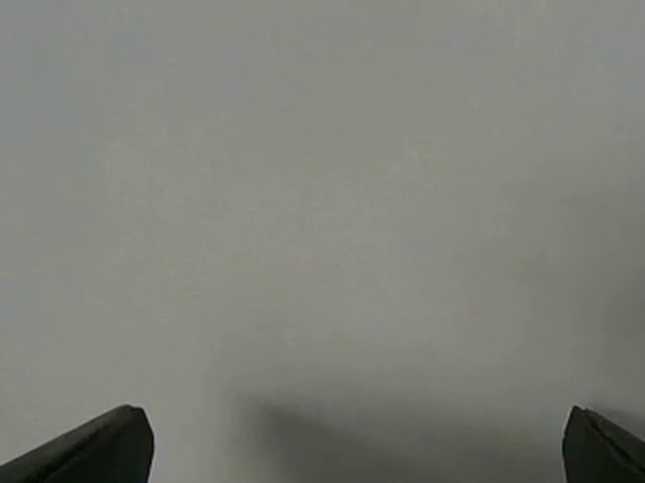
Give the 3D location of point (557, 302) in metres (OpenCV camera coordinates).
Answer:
(0.046, 0.012, 0.149)

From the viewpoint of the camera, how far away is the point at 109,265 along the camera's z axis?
20.2 cm

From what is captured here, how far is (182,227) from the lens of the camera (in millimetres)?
190

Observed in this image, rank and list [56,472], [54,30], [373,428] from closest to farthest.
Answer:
1. [56,472]
2. [373,428]
3. [54,30]

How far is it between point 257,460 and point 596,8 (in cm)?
12.5

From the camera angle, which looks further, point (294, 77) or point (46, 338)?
point (46, 338)

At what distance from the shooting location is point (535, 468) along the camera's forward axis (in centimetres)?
15.4

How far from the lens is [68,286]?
0.690 ft

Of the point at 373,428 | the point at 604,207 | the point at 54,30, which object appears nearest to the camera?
the point at 604,207

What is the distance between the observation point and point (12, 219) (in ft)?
0.712

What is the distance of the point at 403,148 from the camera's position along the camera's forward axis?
0.531 feet

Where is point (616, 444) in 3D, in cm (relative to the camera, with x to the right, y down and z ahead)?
(4.7, 3.2, 11.6)

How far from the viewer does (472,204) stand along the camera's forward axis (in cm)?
15.6

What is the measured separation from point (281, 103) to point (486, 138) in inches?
1.85

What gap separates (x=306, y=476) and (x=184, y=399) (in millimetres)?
38

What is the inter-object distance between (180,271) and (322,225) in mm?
41

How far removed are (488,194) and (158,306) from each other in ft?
0.292

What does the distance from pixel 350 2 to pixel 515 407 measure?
9.0 cm

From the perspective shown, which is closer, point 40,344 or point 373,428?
point 373,428

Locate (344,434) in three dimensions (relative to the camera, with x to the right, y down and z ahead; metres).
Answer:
(0.005, 0.045, 0.175)

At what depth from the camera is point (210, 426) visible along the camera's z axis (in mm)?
193

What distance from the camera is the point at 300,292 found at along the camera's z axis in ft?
0.580
